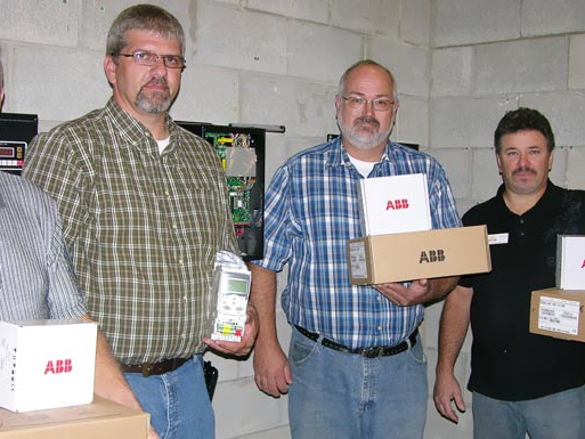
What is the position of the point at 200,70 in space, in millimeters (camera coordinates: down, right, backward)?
(-598, -370, -2917)

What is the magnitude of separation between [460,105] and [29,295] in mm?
2752

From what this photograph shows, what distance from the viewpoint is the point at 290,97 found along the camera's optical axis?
3.28 meters

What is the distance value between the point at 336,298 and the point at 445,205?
0.59 m

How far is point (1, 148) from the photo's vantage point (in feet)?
7.40

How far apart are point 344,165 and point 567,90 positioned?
52.8 inches

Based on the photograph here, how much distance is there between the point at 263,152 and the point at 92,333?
165 centimetres

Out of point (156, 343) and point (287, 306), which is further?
point (287, 306)

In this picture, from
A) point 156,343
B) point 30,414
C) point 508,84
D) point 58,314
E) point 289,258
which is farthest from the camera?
point 508,84

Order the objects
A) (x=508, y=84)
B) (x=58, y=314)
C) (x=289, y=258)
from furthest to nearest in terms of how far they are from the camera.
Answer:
(x=508, y=84) → (x=289, y=258) → (x=58, y=314)

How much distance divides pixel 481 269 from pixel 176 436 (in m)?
1.20

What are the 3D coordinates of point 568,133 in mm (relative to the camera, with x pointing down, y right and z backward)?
(-400, 1289, -3489)

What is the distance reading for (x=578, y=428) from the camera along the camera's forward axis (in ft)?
9.69

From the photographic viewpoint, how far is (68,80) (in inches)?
99.7

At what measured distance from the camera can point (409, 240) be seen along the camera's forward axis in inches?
99.1

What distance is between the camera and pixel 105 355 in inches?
71.1

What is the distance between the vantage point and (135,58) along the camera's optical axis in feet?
7.41

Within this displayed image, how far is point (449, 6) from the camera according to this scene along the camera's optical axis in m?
3.92

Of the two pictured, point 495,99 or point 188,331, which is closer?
point 188,331

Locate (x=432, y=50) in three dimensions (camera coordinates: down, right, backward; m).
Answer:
(-0.91, 0.76, -4.00)

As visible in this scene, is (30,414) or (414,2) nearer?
(30,414)

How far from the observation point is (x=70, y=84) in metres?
2.54

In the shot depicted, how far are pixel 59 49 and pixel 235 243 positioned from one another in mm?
907
